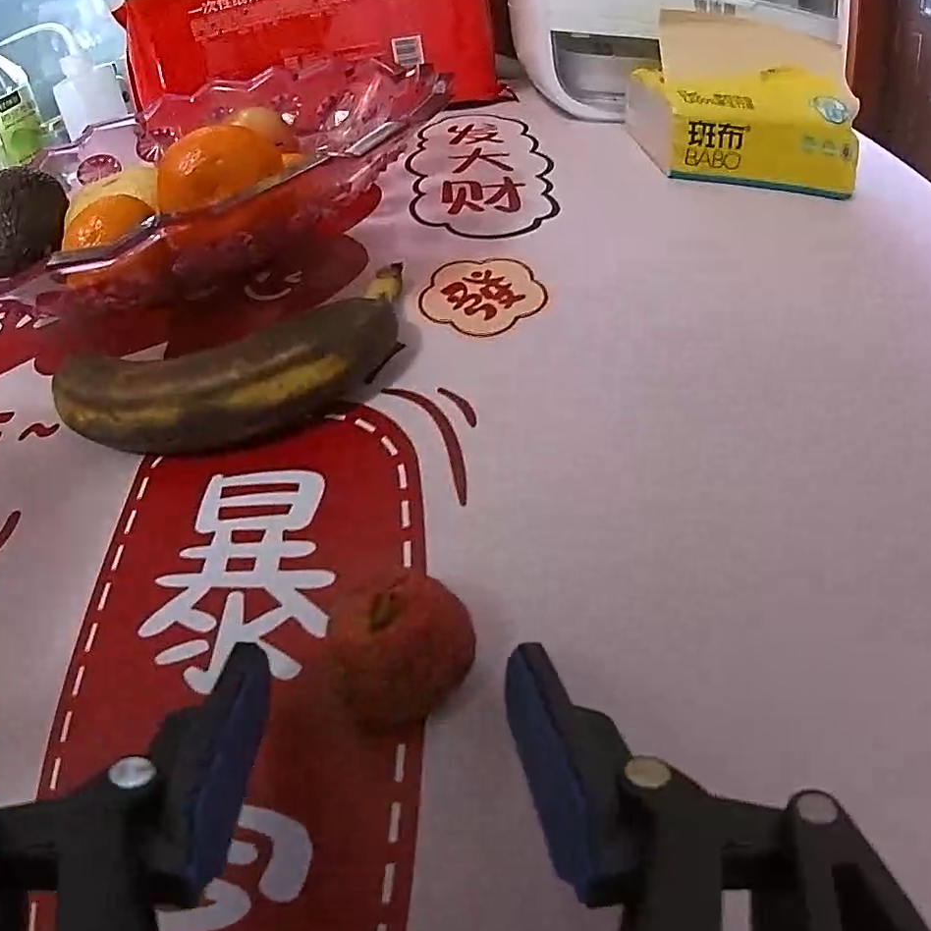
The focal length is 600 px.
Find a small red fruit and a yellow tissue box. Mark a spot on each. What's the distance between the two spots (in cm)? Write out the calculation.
Small red fruit: at (398, 641), depth: about 11.1 cm
Yellow tissue box: at (747, 101), depth: about 23.8 cm
Difference across the image: about 32.3 cm
Depth difference = 23.8 - 11.1 = 12.7 cm
Total distance = sqrt(difference across the image^2 + depth difference^2) = sqrt(32.3^2 + 12.7^2) = 34.7 cm
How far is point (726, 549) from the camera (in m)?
0.14
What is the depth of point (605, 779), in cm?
7.5
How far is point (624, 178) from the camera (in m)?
0.28
